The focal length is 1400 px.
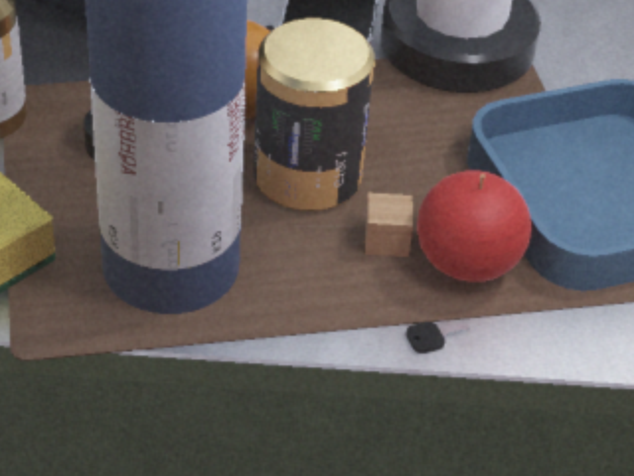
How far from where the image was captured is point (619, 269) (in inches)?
35.33

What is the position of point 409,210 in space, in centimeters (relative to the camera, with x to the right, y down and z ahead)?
(5.9, -1.8, 90.5)

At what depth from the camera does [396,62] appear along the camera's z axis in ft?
3.43

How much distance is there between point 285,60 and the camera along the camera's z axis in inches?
34.49

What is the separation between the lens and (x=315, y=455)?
1680 millimetres

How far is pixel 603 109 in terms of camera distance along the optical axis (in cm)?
102.0

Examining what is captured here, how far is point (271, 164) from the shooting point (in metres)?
0.92

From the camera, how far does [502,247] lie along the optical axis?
0.86 meters

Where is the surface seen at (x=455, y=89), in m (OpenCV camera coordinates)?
(0.101, -0.108, 1.032)

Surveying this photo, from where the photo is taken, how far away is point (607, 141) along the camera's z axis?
1.00 meters

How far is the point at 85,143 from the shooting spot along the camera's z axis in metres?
0.96
